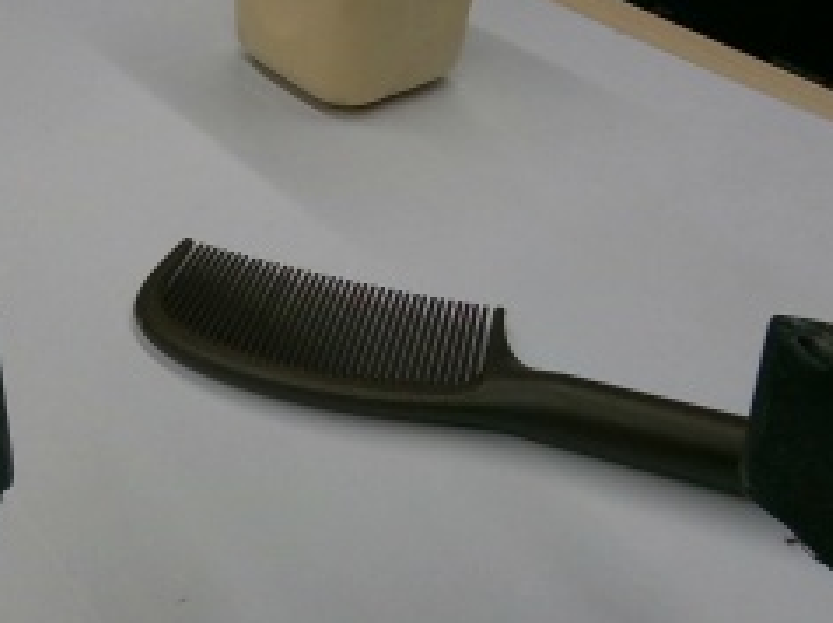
The teeth located at 320,323 appears at a camera distance of 221 millimeters.
